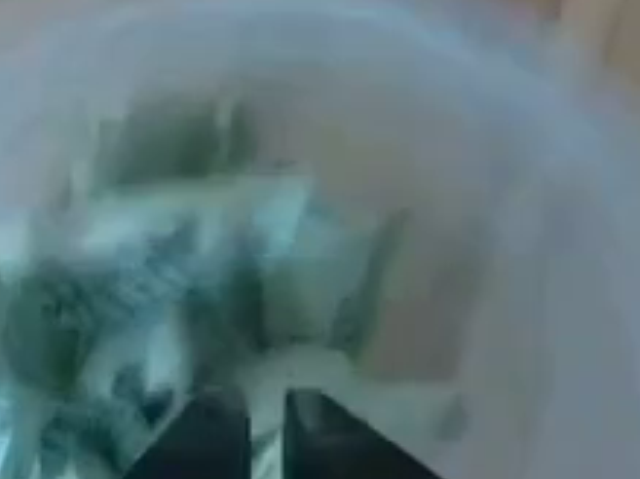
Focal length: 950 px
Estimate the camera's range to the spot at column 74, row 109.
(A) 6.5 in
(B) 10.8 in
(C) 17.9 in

(A) 6.5 in

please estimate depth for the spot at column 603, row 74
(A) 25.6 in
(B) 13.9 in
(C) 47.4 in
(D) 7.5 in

(D) 7.5 in

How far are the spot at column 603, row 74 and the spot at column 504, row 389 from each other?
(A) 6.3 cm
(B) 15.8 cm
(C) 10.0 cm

(A) 6.3 cm

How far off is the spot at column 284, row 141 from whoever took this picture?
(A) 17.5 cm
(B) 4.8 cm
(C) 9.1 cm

(A) 17.5 cm

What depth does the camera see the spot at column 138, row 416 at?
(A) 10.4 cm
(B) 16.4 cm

(B) 16.4 cm

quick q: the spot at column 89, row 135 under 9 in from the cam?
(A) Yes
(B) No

(A) Yes

